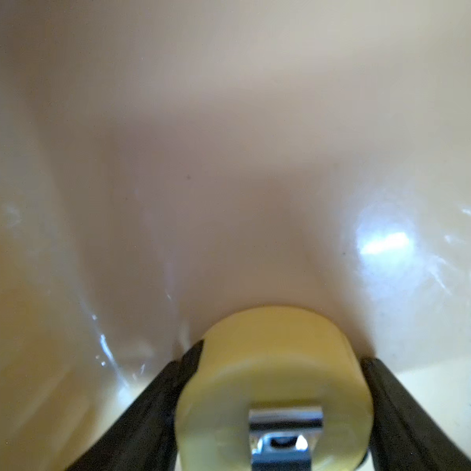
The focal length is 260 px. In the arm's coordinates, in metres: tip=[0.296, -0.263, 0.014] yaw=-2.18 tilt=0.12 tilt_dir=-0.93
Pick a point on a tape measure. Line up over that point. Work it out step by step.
Tape measure: at (271, 378)
Where the gripper would land: (269, 377)
Error right in the image ≈ 0.000 m
Error up in the image ≈ 0.024 m
Image right, in the arm's axes = (cos(yaw), sin(yaw)) = (cos(-2.18), sin(-2.18)) = (-0.572, -0.820)
Image up, in the arm's axes = (-sin(yaw), cos(yaw)) = (0.820, -0.572)
Move = error right * image right + error up * image up = 0.000 * (-0.572, -0.820) + 0.024 * (0.820, -0.572) = (0.020, -0.014) m
New position = tip + move = (0.296, -0.263) + (0.020, -0.014) = (0.316, -0.277) m
Distance to move = sqrt(0.020^2 + (-0.014)^2) = 0.024 m
Lined up before the move (within 0.02 m)? 0.024 >= 0.02, so no
